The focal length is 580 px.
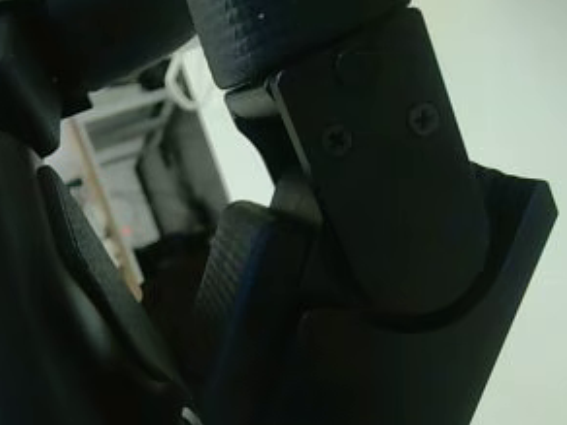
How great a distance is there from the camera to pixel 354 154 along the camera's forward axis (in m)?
0.07

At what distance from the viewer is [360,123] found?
7.4cm

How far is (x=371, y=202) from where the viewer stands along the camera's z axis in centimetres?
7.5

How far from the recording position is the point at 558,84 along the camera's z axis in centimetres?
24.0

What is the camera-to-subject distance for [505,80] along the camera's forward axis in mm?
263

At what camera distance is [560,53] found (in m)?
0.23

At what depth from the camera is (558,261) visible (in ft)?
0.87

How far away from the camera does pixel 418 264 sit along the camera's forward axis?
76mm
